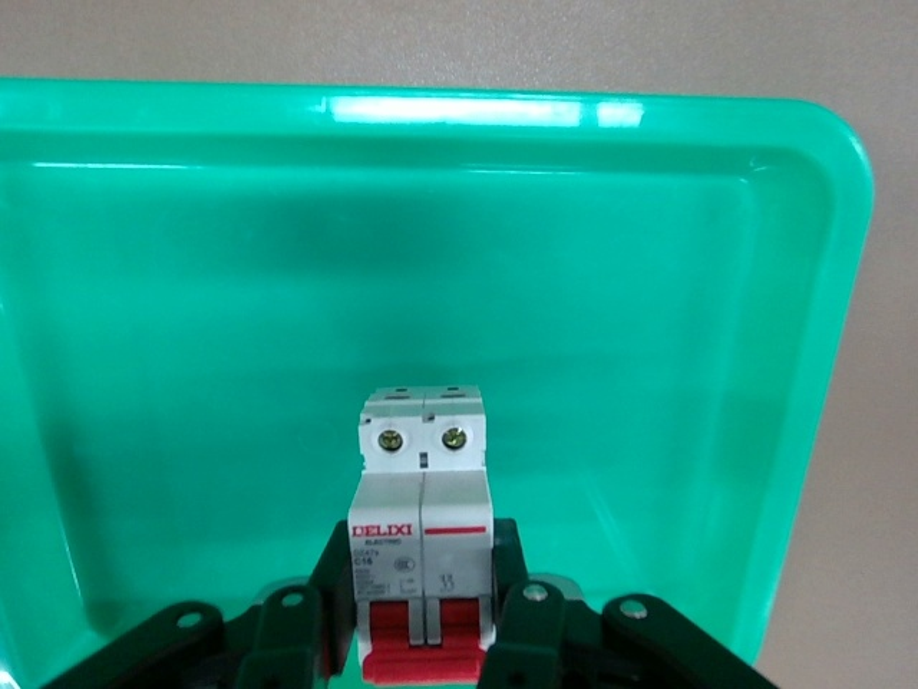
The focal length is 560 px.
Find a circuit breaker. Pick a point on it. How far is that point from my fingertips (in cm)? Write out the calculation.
Where the fingertips would meet: at (425, 549), depth ~ 16.4 cm
Circuit breaker: at (422, 516), depth ~ 13.8 cm
Ahead = object depth - fingertip depth = 13.8 - 16.4 = -2.6 cm
Right of the fingertips ~ 0.1 cm
Down from the fingertips ~ -1.8 cm
Distance = sqrt(ahead**2 + right**2 + down**2) = sqrt((-2.6)**2 + 0.1**2 + (-1.8)**2) = 3.2 cm
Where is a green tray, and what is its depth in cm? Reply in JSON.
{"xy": [231, 259], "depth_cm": 20.2}
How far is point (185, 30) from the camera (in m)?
0.18
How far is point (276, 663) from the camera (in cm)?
8.9
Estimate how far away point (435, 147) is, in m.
0.18
